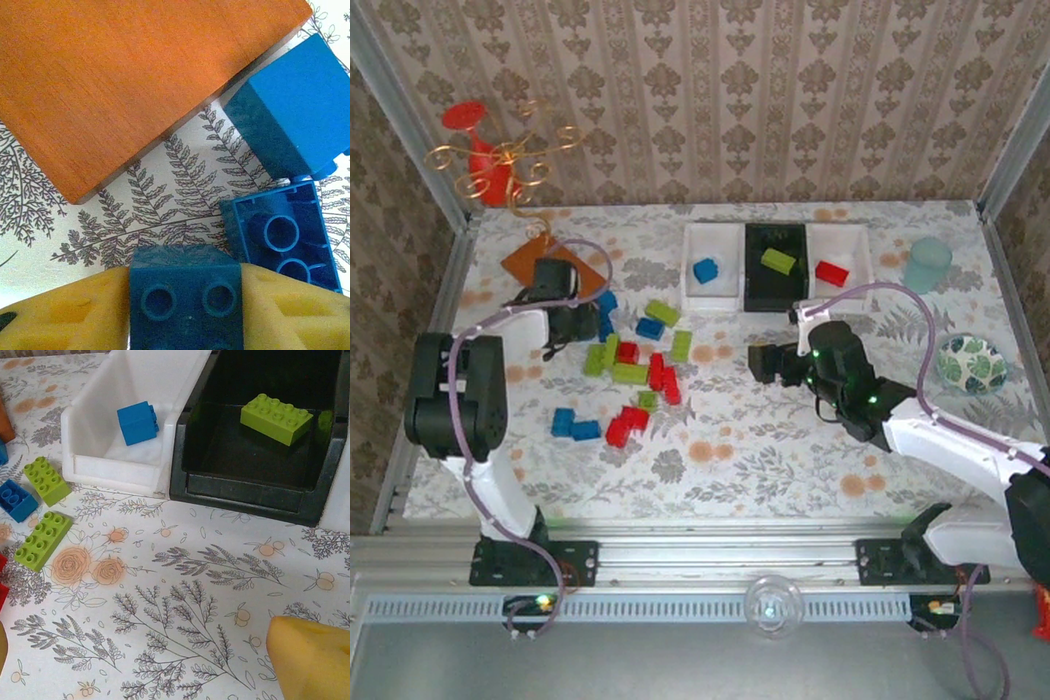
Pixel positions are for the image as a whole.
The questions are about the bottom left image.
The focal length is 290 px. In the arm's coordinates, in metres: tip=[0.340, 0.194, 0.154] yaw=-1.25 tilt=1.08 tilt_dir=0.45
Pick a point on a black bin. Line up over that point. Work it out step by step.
Black bin: pixel (248, 489)
Where the gripper would land: (182, 685)
Gap right in the picture ≈ 0.072 m
Gap up in the picture ≈ 0.131 m
Picture right, in the arm's axes = (cos(yaw), sin(yaw)) = (cos(-1.25), sin(-1.25)) = (0.315, -0.949)
Picture up, in the arm's axes = (-sin(yaw), cos(yaw)) = (0.949, 0.315)
Move = gap right * picture right + gap up * picture up = 0.072 * (0.315, -0.949) + 0.131 * (0.949, 0.315) = (0.147, -0.027) m
Target = tip + move = (0.340, 0.194) + (0.147, -0.027) = (0.487, 0.167) m
Length of the move = sqrt(0.147^2 + (-0.027)^2) = 0.149 m
Lined up before moving (within 0.02 m)? 0.149 >= 0.02, so no
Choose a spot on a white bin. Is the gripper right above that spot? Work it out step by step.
White bin: pixel (116, 466)
Where the gripper would land: (182, 685)
Gap right in the picture ≈ -0.037 m
Gap up in the picture ≈ 0.182 m
Picture right, in the arm's axes = (cos(yaw), sin(yaw)) = (cos(-1.25), sin(-1.25)) = (0.315, -0.949)
Picture up, in the arm's axes = (-sin(yaw), cos(yaw)) = (0.949, 0.315)
Move = gap right * picture right + gap up * picture up = -0.037 * (0.315, -0.949) + 0.182 * (0.949, 0.315) = (0.161, 0.092) m
Target = tip + move = (0.340, 0.194) + (0.161, 0.092) = (0.501, 0.286) m
Length of the move = sqrt(0.161^2 + 0.092^2) = 0.185 m
Lined up (within 0.02 m)? 0.185 >= 0.02, so no
